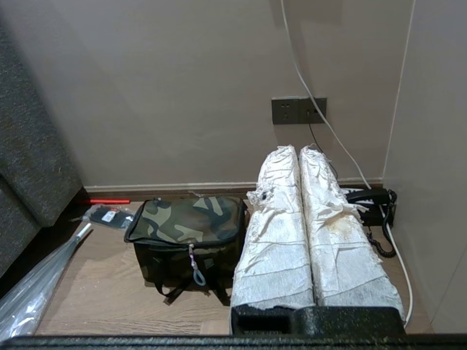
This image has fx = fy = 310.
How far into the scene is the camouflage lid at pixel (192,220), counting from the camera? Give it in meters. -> I'd say 0.899 meters.
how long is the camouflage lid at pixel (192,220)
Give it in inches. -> Estimated 12.0 inches.
